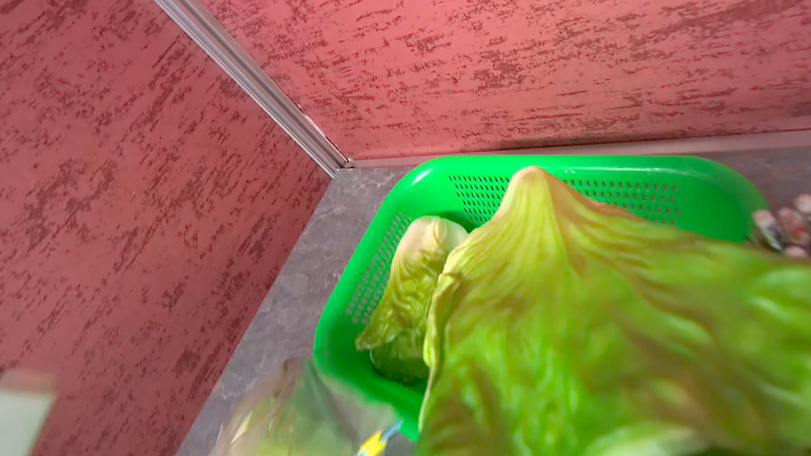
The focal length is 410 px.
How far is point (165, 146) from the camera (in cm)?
62.0
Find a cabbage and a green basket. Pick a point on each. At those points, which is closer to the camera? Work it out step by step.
Cabbage: at (390, 339), depth: about 37.8 cm
Green basket: at (690, 193), depth: about 33.1 cm
Depths: 33.1 < 37.8
Closer to the camera: green basket
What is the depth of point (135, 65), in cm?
58.4
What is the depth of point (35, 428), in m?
0.18
